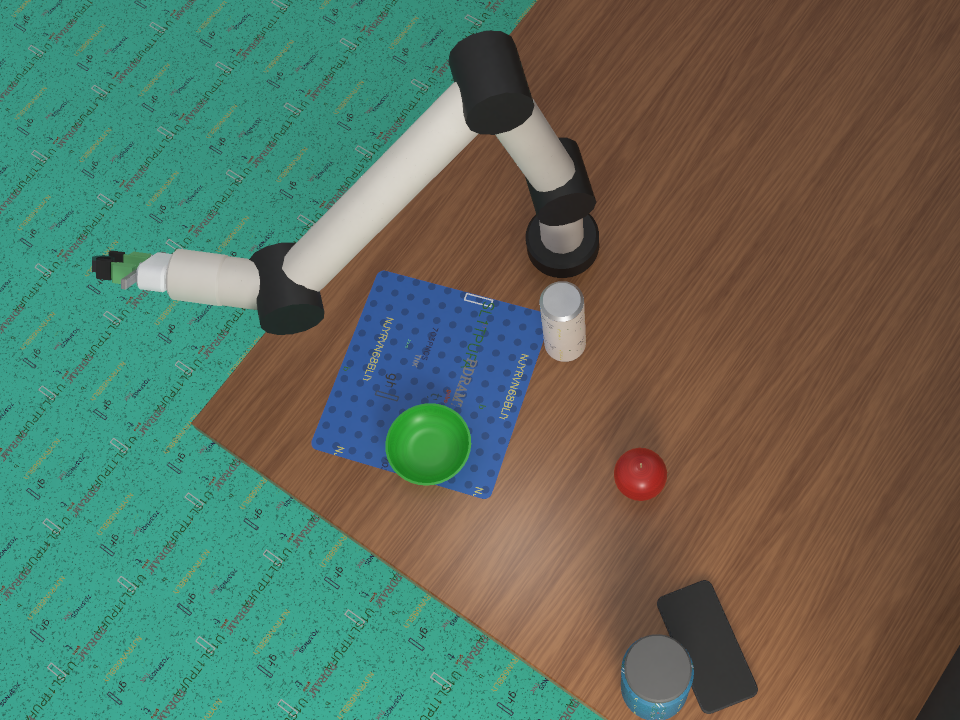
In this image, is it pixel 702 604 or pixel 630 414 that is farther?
pixel 630 414

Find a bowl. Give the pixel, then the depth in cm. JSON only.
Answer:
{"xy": [428, 444], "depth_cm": 167.6}

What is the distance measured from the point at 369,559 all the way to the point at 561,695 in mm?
402

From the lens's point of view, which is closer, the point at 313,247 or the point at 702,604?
the point at 313,247

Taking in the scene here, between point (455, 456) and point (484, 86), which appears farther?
point (455, 456)

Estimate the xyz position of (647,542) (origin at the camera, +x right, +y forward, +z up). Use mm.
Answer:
(201, 1608, -219)

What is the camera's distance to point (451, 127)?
1388 millimetres

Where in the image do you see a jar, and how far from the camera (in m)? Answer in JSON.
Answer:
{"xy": [656, 677], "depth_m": 1.415}

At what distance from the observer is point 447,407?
166.9cm

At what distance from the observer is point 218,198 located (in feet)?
8.595

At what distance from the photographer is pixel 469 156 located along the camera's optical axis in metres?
1.835

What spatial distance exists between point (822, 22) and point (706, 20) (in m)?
0.160

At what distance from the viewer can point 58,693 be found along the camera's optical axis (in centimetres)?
227.6

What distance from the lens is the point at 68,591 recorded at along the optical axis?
2.343 meters

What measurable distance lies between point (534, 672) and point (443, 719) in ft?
0.551

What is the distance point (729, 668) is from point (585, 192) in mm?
574

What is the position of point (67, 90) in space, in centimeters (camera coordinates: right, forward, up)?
(-84.6, 275.1, 55.3)

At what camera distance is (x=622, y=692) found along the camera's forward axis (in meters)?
1.510

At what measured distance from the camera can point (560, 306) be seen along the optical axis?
1.589 m
